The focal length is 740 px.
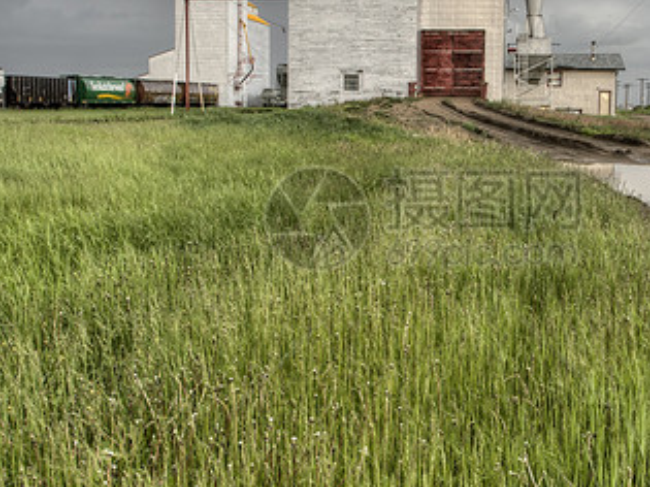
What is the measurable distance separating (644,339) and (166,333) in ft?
9.44

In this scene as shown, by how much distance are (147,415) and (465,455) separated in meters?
1.59

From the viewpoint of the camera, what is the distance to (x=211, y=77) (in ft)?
209

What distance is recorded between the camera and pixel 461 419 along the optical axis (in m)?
3.40

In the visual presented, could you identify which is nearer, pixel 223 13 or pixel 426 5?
pixel 426 5

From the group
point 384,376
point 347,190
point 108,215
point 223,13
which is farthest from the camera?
point 223,13

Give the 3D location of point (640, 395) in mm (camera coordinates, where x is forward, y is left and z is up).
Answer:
(3317, -1481, -702)

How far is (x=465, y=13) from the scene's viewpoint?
1430 inches

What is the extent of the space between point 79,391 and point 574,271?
12.6ft

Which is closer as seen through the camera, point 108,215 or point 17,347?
point 17,347

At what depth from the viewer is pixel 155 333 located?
15.1 ft

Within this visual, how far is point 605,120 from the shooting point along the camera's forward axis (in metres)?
27.7

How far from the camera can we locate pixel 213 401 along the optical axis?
142 inches

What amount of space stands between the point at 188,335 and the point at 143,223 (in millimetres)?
3685

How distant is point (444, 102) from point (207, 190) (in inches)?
1003

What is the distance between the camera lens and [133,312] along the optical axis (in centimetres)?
515

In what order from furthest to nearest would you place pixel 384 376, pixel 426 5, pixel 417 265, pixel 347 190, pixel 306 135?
pixel 426 5
pixel 306 135
pixel 347 190
pixel 417 265
pixel 384 376

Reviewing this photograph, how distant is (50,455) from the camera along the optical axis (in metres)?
3.23

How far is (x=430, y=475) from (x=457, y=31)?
36065 mm

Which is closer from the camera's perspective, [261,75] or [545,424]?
[545,424]

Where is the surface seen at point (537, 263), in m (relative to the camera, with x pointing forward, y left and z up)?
(6.33, -1.89, -0.16)

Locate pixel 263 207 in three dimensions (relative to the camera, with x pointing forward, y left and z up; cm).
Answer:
(901, 67, 45)

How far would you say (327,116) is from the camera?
29197mm
